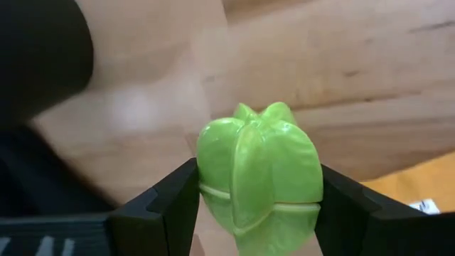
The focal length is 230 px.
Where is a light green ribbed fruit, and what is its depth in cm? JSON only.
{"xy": [259, 164], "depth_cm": 8.2}
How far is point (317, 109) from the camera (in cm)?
11.3
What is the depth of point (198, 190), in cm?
9.4
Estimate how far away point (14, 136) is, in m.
0.185
